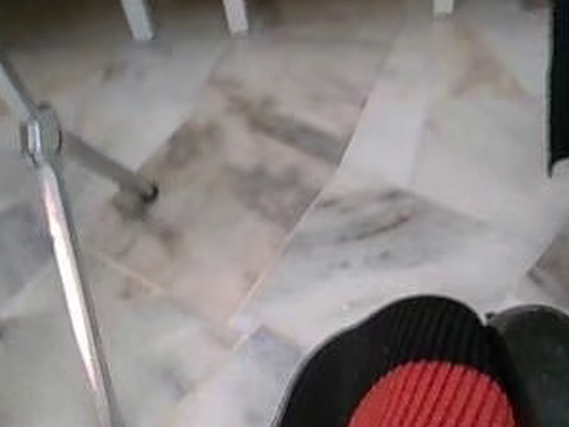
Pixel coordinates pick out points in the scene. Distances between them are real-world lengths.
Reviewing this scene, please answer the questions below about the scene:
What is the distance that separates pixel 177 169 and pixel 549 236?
0.574 metres

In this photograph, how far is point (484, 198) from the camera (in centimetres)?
107.6

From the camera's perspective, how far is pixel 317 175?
1.165 m

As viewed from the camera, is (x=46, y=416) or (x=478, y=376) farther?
(x=46, y=416)

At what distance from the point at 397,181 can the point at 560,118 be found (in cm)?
32.0

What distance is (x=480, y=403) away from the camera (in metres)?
0.064

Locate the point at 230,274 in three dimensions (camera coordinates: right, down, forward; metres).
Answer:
(-0.072, 0.084, 1.043)

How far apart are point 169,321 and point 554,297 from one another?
49.4cm

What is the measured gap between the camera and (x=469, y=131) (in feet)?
3.897

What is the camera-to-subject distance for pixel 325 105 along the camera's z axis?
1289 mm

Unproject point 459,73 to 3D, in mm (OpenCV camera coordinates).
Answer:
(300, -237, 1301)

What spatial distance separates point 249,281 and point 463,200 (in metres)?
0.326

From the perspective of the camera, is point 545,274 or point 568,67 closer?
point 568,67

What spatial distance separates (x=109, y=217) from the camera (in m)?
1.169

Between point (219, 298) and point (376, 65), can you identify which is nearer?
point (219, 298)

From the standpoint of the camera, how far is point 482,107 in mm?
1229

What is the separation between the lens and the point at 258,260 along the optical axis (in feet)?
3.453
